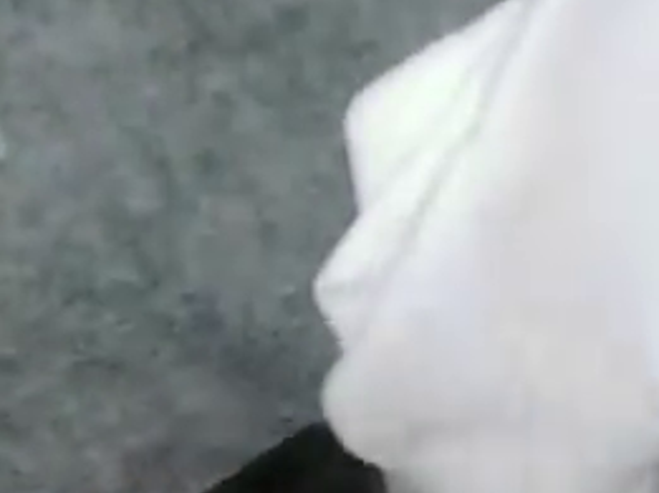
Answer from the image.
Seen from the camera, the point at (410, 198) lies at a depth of 104 mm.
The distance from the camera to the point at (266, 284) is 110 mm.
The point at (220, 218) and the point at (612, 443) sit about 45 mm from each other.
